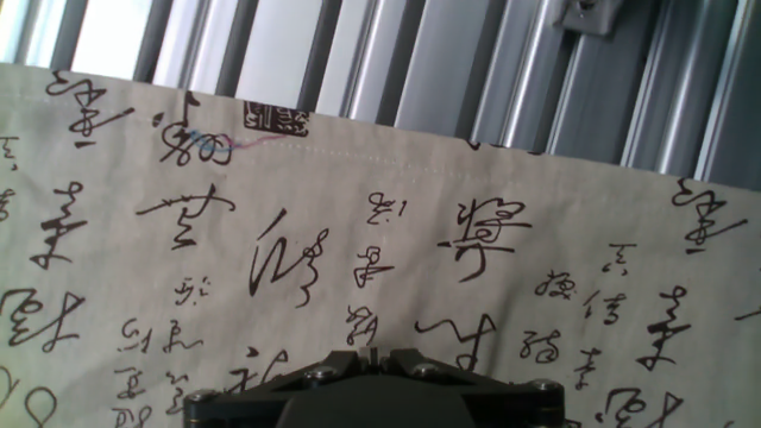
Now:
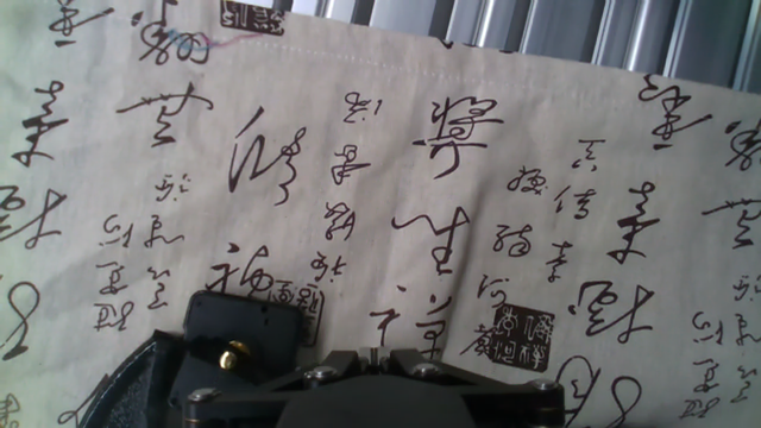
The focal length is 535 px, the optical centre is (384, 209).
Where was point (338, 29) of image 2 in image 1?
[363, 130]
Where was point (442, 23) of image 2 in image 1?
[468, 124]
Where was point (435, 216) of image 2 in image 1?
[460, 322]
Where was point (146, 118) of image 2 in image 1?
[167, 220]
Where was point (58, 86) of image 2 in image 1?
[77, 187]
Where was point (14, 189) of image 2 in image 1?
[32, 292]
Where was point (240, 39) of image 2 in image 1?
[264, 141]
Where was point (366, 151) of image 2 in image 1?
[390, 253]
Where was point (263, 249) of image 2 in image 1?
[283, 353]
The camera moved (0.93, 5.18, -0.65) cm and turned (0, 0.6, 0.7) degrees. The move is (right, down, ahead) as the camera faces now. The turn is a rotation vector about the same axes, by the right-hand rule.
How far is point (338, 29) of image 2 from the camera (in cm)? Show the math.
Same point in image 1: (363, 130)
Lens distortion: small
Without the rotation = (363, 130) rotated by (0, -0.6, -0.7) degrees = (356, 130)
Parallax in y = 130 - 29 = 101 px
Pixels from centre = 130 - 209 = -79 px
Depth = (focal length * move down - pixels from centre * move ahead) / parallax = (535 * 5.18 - (-79) * (-0.65)) / 101 = (2771.3 - 51.35) / 101 = 2719.95 / 101 = 26.9 cm
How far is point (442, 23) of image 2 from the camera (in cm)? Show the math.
Same point in image 1: (468, 124)
Lens distortion: small
Without the rotation = (468, 124) rotated by (0, -0.6, -0.7) degrees = (461, 123)
Parallax in y = 123 - 23 = 100 px
Pixels from centre = 123 - 209 = -86 px
Depth = (focal length * move down - pixels from centre * move ahead) / parallax = (535 * 5.18 - (-86) * (-0.65)) / 100 = (2771.3 - 55.9) / 100 = 2715.4 / 100 = 27.2 cm
